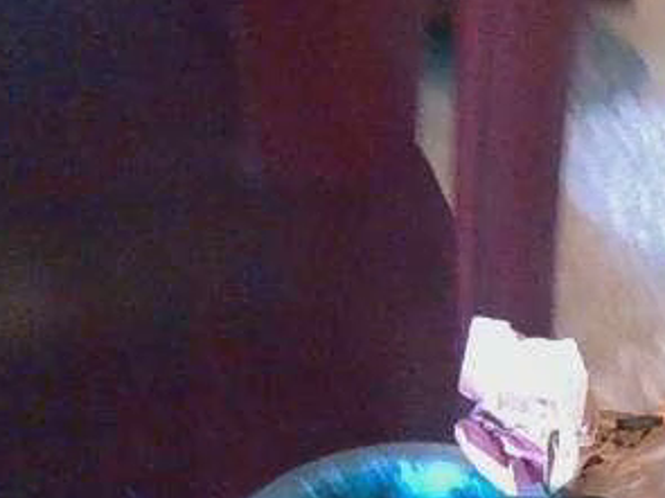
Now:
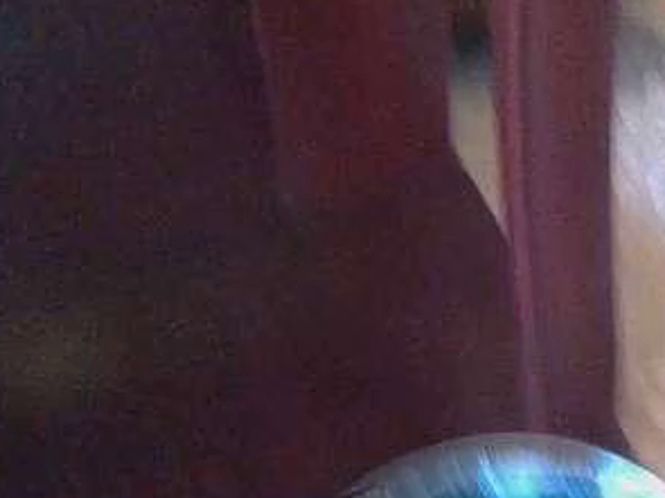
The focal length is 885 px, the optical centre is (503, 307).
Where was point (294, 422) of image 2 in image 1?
[233, 403]
